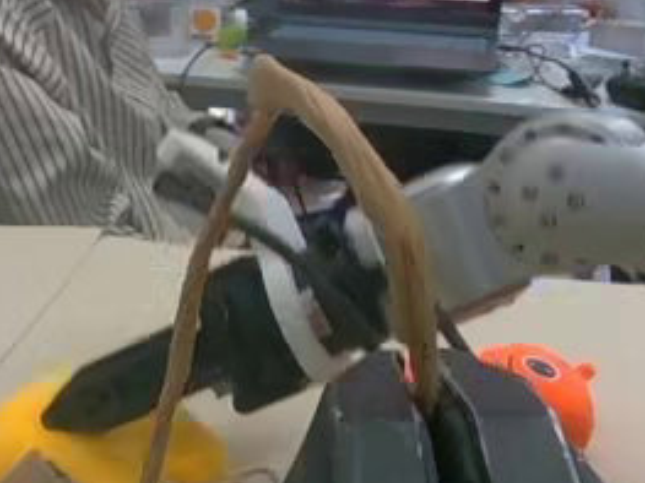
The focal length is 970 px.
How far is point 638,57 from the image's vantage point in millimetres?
1460

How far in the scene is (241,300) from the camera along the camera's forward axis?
38.0cm

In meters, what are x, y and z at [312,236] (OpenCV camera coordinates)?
(-0.005, -0.002, 0.378)

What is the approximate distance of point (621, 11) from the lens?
158.3cm

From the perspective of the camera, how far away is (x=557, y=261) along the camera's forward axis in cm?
37.1

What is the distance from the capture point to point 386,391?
0.08 metres

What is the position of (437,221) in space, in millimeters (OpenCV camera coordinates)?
(44, -8, 385)

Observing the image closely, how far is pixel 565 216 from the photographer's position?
360 mm

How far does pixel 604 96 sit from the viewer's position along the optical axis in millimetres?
1272

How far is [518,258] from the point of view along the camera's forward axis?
1.245 ft

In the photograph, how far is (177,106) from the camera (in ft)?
4.25

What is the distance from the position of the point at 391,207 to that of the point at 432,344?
1.4cm

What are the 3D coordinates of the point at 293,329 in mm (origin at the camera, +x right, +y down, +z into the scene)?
(-12, 34, 371)
